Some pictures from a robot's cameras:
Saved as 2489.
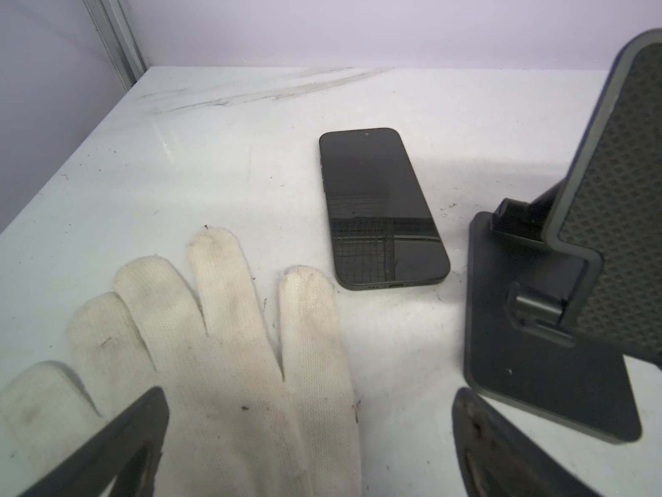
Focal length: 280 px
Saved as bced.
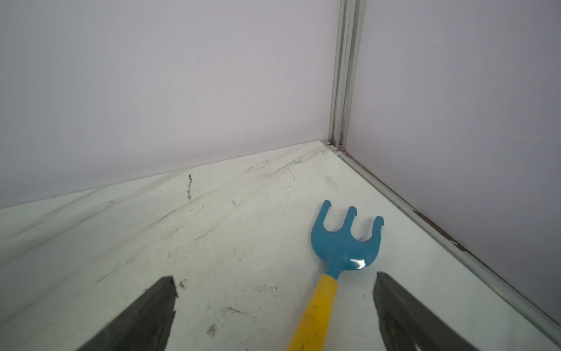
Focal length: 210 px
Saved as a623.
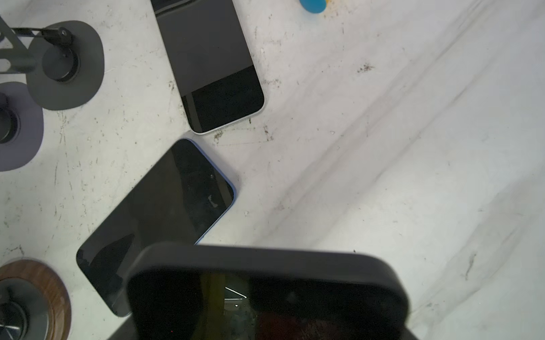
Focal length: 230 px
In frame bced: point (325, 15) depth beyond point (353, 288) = 0.165 m.
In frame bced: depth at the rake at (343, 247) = 0.222 m.
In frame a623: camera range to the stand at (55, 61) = 0.200 m.
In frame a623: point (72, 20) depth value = 0.207 m.
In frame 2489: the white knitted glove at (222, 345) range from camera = 0.145 m.
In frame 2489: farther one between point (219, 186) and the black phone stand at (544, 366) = Point (219, 186).
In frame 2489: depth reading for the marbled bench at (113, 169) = 0.237 m.
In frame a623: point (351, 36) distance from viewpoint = 0.198 m.
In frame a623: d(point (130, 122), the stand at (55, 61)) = 0.092 m.
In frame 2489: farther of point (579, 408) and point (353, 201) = Point (353, 201).
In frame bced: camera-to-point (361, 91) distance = 0.413 m.
